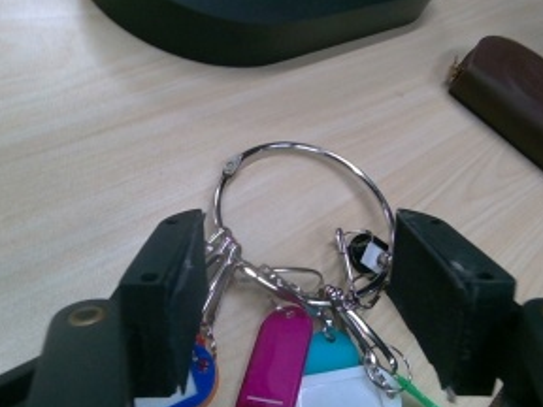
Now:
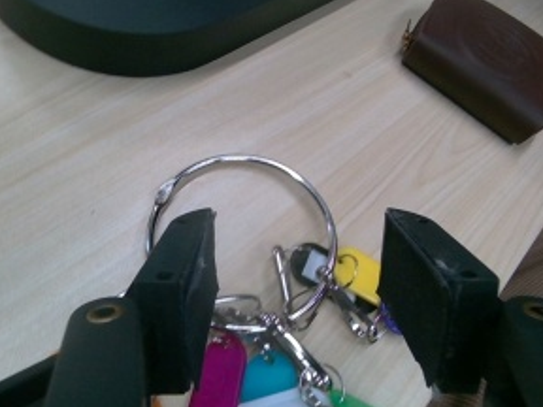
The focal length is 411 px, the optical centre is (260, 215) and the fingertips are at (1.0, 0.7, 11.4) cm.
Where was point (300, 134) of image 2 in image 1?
[357, 137]
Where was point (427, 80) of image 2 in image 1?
[472, 109]
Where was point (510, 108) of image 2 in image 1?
out of view
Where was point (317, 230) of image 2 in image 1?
[374, 224]
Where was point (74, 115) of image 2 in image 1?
[149, 87]
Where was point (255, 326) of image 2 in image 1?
[318, 301]
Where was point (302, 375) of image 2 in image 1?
[366, 355]
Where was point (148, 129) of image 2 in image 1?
[217, 109]
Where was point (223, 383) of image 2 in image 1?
[286, 352]
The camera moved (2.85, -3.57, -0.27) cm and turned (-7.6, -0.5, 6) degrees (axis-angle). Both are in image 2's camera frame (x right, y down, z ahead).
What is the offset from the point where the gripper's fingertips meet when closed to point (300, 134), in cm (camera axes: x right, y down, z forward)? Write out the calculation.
In image 1: (357, 137)
Lens distortion: small
Corrected for the turn = (357, 137) rotated by (7.6, 0.5, -6) degrees = (352, 68)
Shift in y = 68 - 134 = -66 px
Pixels from centre = 68 - 215 = -147 px
Depth = (focal length * move down - pixels from centre * move ahead) / shift = (411 * (-3.57) - (-147) * (-0.27)) / (-66) = (-1467.27 - 39.69) / (-66) = -1506.96 / (-66) = 22.8 cm
Right of the camera = (x - centre x) * depth / focal length = (300 - 260) * 22.8 / 411 = 2.2 cm
Down from the camera = (y - centre y) * depth / focal length = (134 - 215) * 22.8 / 411 = -4.5 cm
Offset = (right, down, depth) - fingertips = (2.2, -4.5, 22.8) - (1.0, 0.7, 11.4) = (1.2, -5.2, 11.4) cm
Is that point where the fingertips would close? no
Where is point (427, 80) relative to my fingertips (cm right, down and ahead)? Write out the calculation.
In image 1: (472, 109)
Lens distortion: small
Corrected for the turn = (472, 109) rotated by (7.6, 0.5, -6) degrees = (471, 24)
Shift in y = 24 - 80 = -56 px
Pixels from centre = 24 - 215 = -191 px
Depth = (focal length * move down - pixels from centre * move ahead) / shift = (411 * (-3.57) - (-191) * (-0.27)) / (-56) = (-1467.27 - 51.57) / (-56) = -1518.84 / (-56) = 27.1 cm
Right of the camera = (x - centre x) * depth / focal length = (427 - 260) * 27.1 / 411 = 11.0 cm
Down from the camera = (y - centre y) * depth / focal length = (80 - 215) * 27.1 / 411 = -8.9 cm
Offset = (right, down, depth) - fingertips = (11.0, -8.9, 27.1) - (1.0, 0.7, 11.4) = (10.0, -9.6, 15.7) cm
Is that point where the fingertips would close? no
